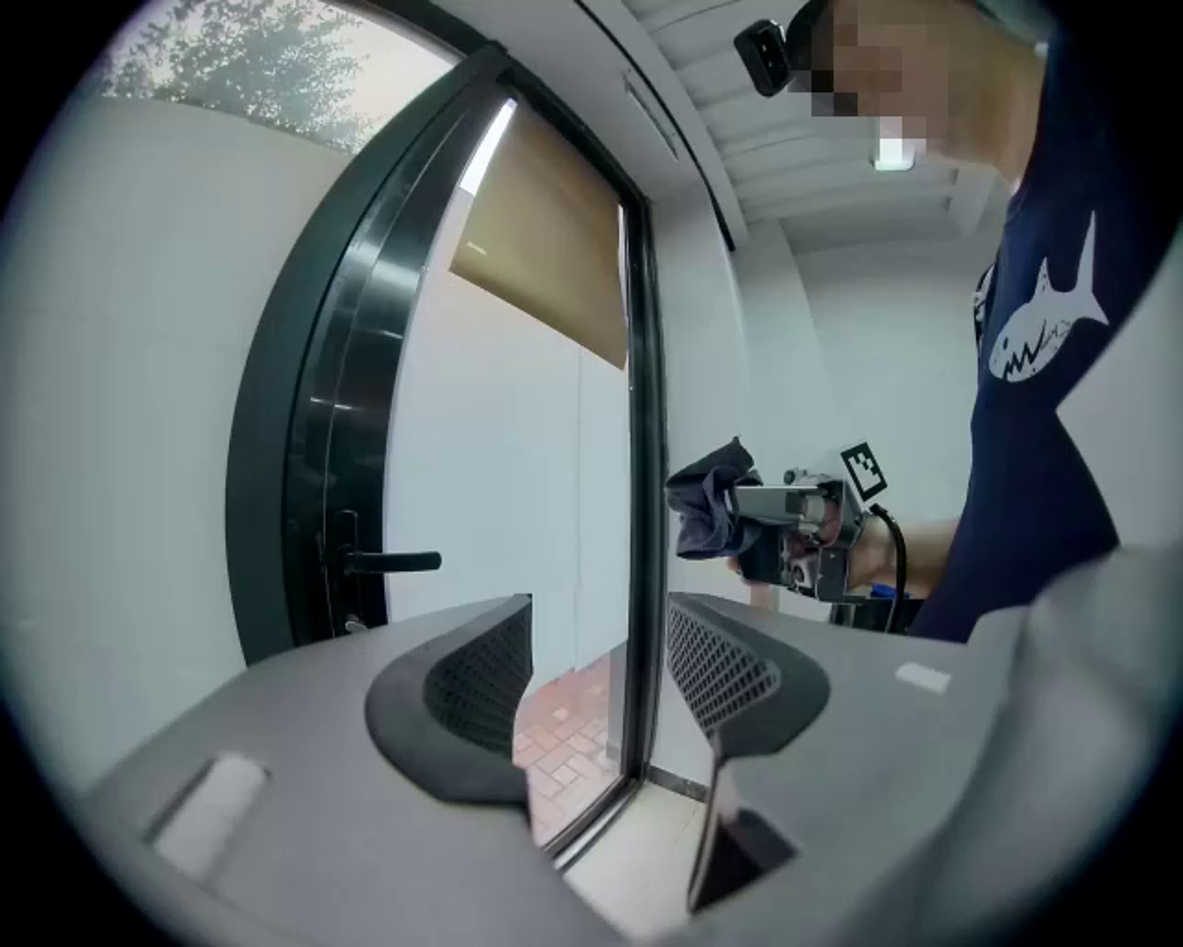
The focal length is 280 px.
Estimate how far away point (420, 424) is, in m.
0.378
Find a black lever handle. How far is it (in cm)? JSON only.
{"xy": [372, 563], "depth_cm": 26.7}
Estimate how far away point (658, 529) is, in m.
0.909
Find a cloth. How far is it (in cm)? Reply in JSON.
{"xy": [695, 491], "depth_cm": 23.1}
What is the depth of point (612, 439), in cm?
78.3
